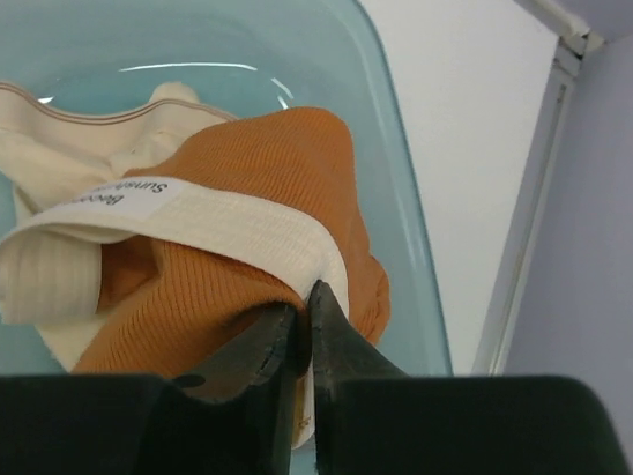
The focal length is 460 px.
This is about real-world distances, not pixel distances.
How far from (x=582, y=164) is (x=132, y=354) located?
499 millimetres

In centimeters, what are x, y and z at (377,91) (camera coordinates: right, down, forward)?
(3.7, -8.9, 27.8)

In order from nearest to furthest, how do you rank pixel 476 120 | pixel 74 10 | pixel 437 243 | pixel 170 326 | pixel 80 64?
pixel 170 326 < pixel 74 10 < pixel 80 64 < pixel 437 243 < pixel 476 120

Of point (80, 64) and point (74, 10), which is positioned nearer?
point (74, 10)

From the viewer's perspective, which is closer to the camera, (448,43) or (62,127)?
(62,127)

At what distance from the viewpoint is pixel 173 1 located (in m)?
0.263

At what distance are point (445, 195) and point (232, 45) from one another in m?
0.218

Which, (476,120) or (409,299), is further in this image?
(476,120)

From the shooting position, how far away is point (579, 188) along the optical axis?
469mm

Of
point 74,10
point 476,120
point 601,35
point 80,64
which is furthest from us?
point 601,35

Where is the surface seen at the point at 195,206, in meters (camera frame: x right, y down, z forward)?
(-0.035, -0.009, 0.135)

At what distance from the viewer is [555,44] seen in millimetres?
479

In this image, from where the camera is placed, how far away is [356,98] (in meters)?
0.291

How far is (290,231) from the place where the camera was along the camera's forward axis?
13.3 cm

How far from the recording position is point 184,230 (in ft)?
0.423

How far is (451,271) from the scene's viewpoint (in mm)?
397

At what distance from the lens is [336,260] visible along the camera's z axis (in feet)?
0.462

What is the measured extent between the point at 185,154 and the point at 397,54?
0.293 metres

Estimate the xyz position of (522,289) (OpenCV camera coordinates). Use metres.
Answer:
(0.205, 0.052, 0.449)

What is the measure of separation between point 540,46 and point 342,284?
1.476 ft

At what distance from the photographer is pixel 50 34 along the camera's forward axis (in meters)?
0.247

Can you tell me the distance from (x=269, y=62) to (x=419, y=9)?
18.5 cm

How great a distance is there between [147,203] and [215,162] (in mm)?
26
